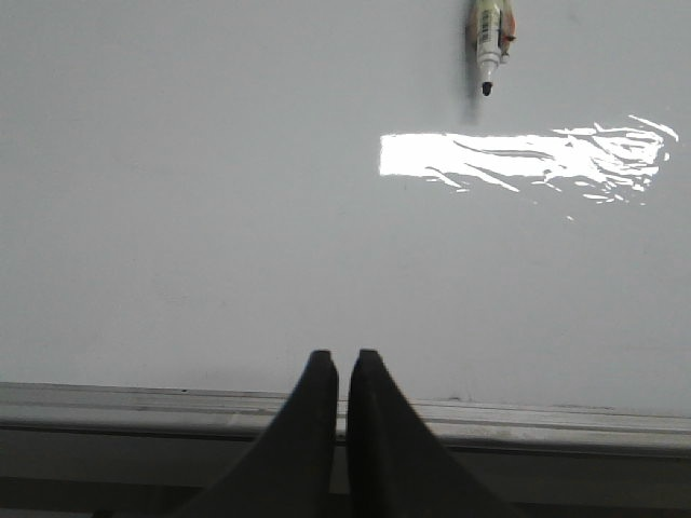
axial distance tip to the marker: 258 mm.
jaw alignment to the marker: Right by 96 mm, up by 79 mm.
